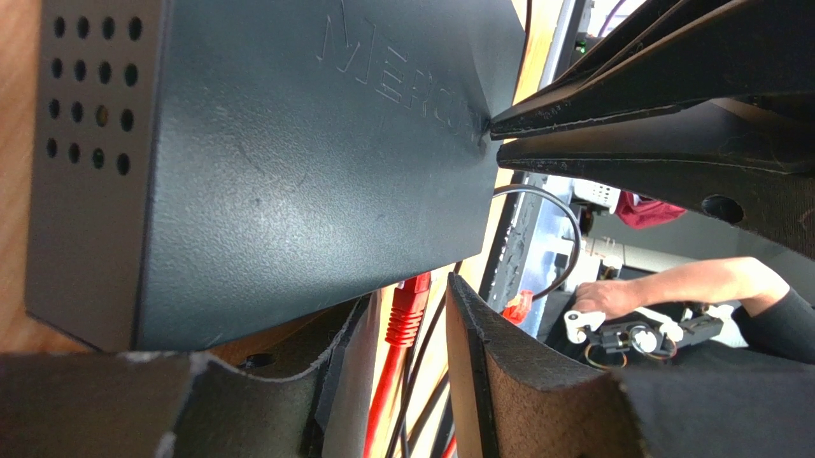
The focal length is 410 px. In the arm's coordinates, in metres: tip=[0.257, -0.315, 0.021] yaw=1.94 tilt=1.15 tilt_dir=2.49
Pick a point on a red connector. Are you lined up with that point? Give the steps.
Red connector: pixel (411, 294)
Going straight down, the gripper lands at: (411, 285)
Error right in the picture ≈ 0.000 m
Error up in the picture ≈ -0.003 m
Picture right, in the arm's axes = (cos(yaw), sin(yaw)) = (cos(1.94), sin(1.94)) = (-0.361, 0.933)
Picture up, in the arm's axes = (-sin(yaw), cos(yaw)) = (-0.933, -0.361)
Move = error right × picture right + error up × picture up = 0.000 × (-0.361, 0.933) + (-0.003) × (-0.933, -0.361) = (0.003, 0.001) m
New position = tip + move = (0.257, -0.315) + (0.003, 0.001) = (0.260, -0.314) m
Distance to move = √(0.003² + 0.001²) = 0.003 m
Lined up (within 0.02 m)? 0.003 < 0.02, so yes
